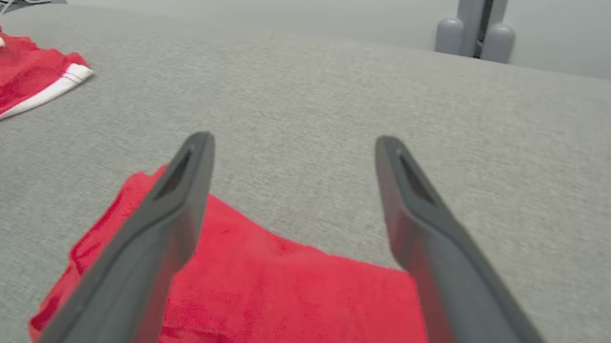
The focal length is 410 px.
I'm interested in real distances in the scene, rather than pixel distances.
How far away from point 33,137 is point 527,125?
38.1 cm

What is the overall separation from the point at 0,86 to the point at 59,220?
0.562 feet

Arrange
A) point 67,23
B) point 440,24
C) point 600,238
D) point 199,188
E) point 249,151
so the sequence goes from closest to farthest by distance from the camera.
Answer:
point 199,188 → point 600,238 → point 249,151 → point 67,23 → point 440,24

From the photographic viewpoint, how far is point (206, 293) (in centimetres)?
20.0

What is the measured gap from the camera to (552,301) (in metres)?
0.20

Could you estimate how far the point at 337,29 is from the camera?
0.69m

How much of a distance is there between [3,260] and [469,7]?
1.999 ft

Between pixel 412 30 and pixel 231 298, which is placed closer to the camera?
pixel 231 298

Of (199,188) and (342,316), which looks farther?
(342,316)

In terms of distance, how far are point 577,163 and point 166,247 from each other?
10.66 inches

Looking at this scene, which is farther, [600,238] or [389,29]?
[389,29]

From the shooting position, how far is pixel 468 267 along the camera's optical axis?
0.238ft

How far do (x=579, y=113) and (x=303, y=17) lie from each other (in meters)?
0.52

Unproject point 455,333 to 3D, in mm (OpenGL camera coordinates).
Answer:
(23, -25, -67)

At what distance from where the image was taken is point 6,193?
11.49 inches

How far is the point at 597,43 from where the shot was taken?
1.744 ft

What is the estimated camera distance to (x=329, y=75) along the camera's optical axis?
0.35 meters

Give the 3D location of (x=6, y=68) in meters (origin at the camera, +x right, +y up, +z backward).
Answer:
(-0.282, 0.097, -0.369)

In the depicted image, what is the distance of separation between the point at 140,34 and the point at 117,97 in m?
0.13

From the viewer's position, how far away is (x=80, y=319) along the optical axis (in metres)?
0.06

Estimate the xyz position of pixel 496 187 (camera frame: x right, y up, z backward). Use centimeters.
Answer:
(11.6, -0.9, -25.2)

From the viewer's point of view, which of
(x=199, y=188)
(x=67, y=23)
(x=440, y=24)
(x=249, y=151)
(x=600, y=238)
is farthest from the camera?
(x=440, y=24)

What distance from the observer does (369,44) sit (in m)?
0.40
